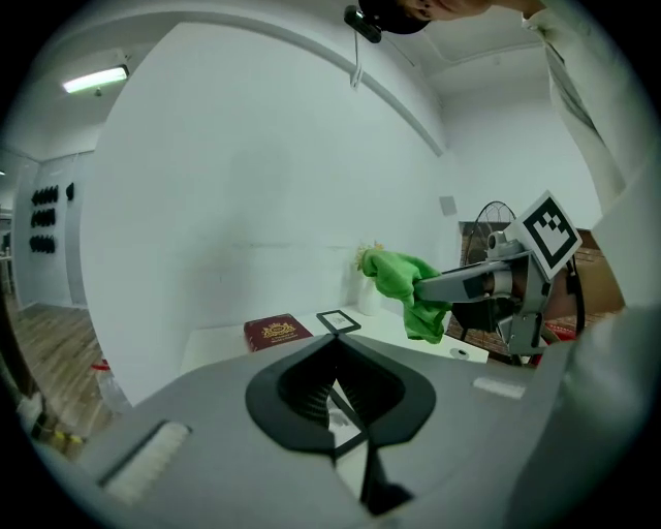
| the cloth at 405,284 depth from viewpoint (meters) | 0.148 |
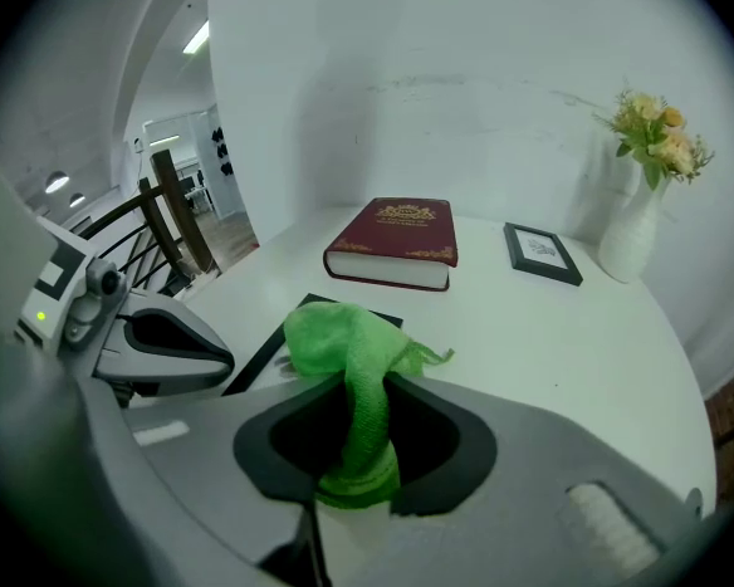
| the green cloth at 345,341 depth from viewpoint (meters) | 0.117 |
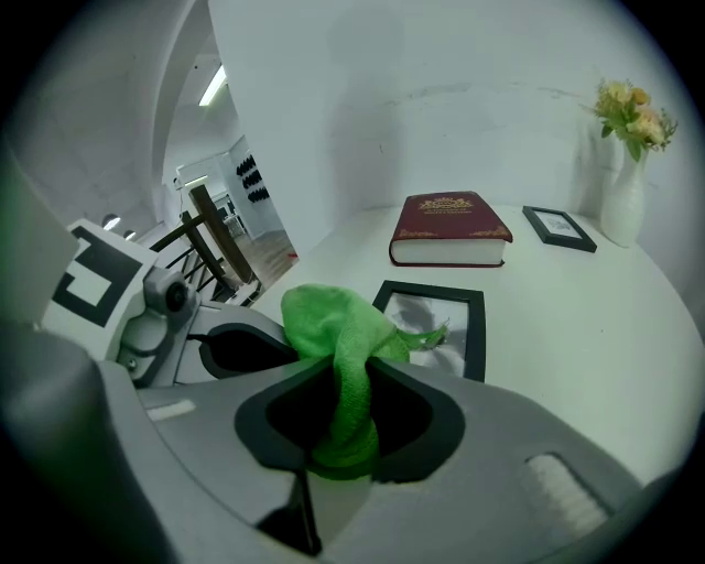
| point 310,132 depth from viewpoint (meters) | 0.408 |
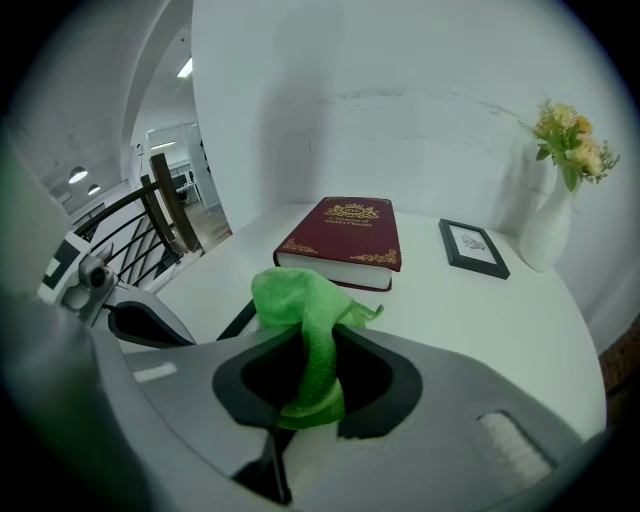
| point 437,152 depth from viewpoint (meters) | 0.243 |
